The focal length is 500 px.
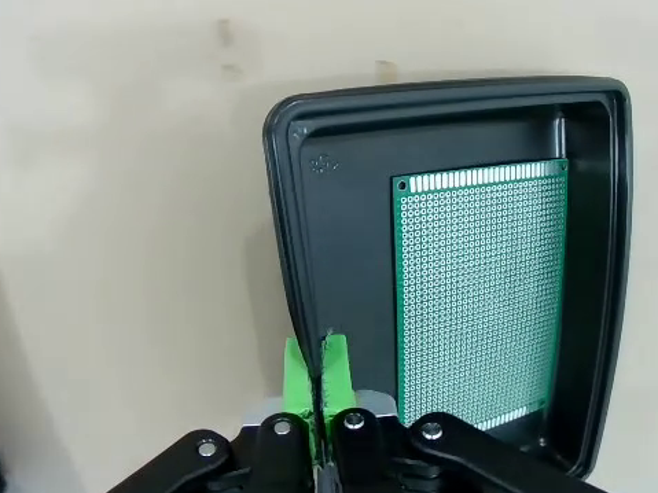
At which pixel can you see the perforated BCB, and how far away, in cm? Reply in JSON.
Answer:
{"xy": [484, 291], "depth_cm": 17.6}

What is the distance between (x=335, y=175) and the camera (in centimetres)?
15.1

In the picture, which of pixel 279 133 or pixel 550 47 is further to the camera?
pixel 550 47

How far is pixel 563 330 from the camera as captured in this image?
19.1 centimetres

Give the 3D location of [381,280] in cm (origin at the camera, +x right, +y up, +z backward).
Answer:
(1.7, -1.2, -16.6)

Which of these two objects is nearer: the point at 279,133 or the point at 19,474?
the point at 279,133

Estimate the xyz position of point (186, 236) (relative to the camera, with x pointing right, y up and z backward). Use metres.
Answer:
(-0.051, 0.003, -0.171)

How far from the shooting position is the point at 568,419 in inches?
7.70

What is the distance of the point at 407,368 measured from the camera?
0.587ft

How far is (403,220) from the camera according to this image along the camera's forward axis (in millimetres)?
161

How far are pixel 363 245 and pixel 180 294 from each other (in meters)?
0.070

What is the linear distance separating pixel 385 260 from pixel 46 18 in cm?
14.7

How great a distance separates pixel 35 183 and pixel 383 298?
13.1cm

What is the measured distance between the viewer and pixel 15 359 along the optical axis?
6.81 inches

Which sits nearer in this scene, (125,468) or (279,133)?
(279,133)

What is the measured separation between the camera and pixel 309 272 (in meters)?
0.129

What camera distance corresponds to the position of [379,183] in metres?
0.156

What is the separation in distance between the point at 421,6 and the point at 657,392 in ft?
0.790
